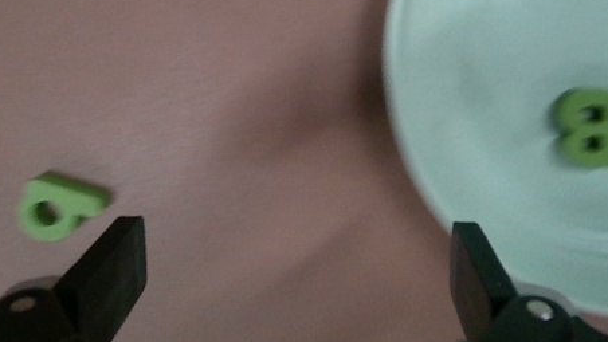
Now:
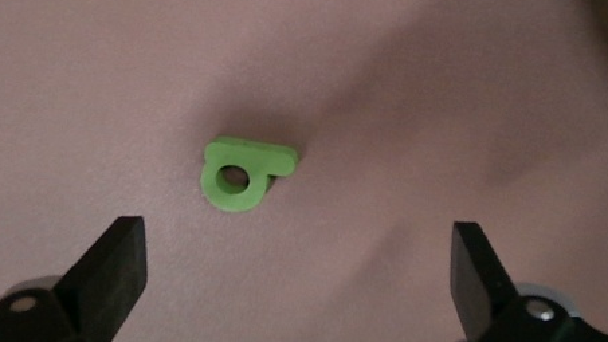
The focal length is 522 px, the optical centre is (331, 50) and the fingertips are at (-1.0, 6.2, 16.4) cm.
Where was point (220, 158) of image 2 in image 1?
[39, 195]
